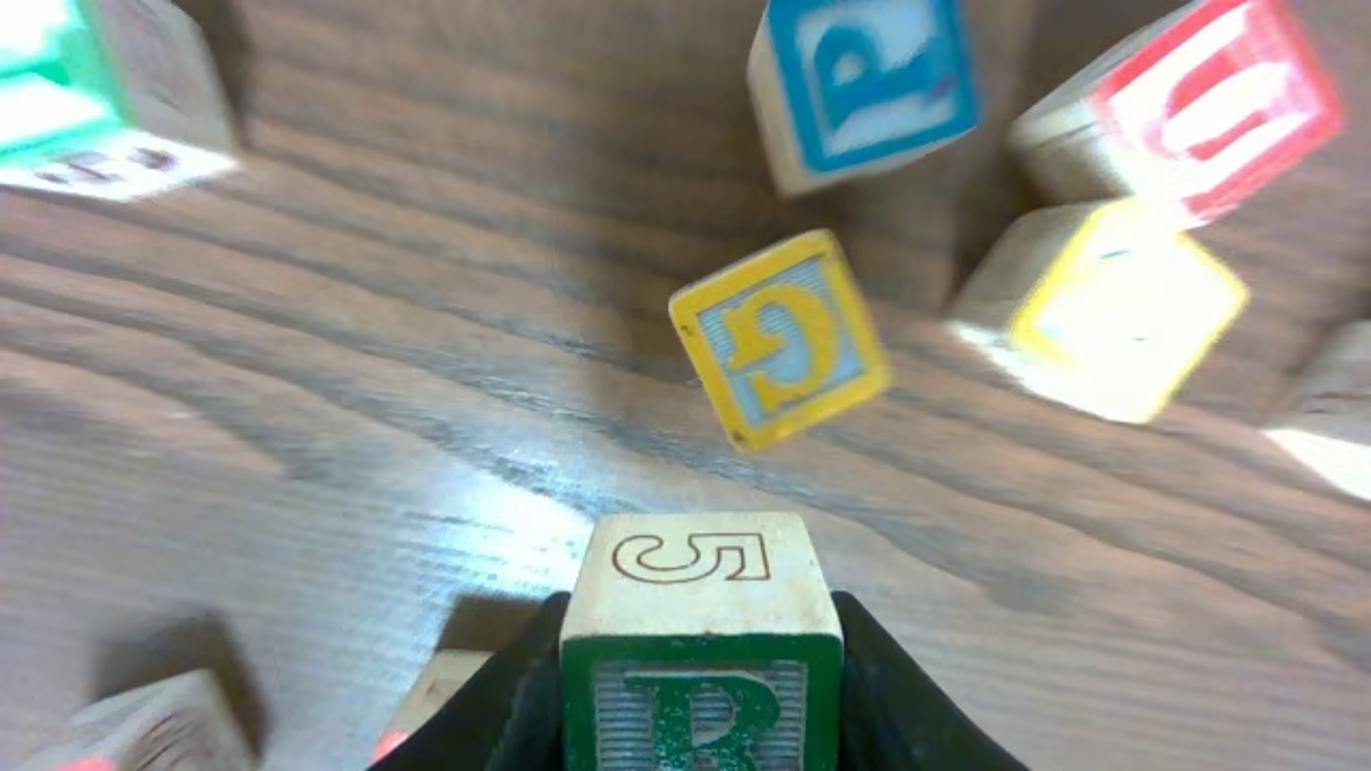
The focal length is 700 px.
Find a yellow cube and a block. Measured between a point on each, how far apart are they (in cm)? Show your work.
Yellow cube: pixel (1102, 300), depth ≈ 11.9 cm
Block: pixel (701, 630), depth ≈ 7.3 cm
Gap across the image ≈ 8.1 cm
Depth gap = 11.9 - 7.3 = 4.6 cm
Total distance = sqrt(gap across the image^2 + depth gap^2) = sqrt(8.1^2 + 4.6^2) = 9.3 cm
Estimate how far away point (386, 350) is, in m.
0.148
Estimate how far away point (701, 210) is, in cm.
14.5
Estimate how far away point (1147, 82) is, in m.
0.113
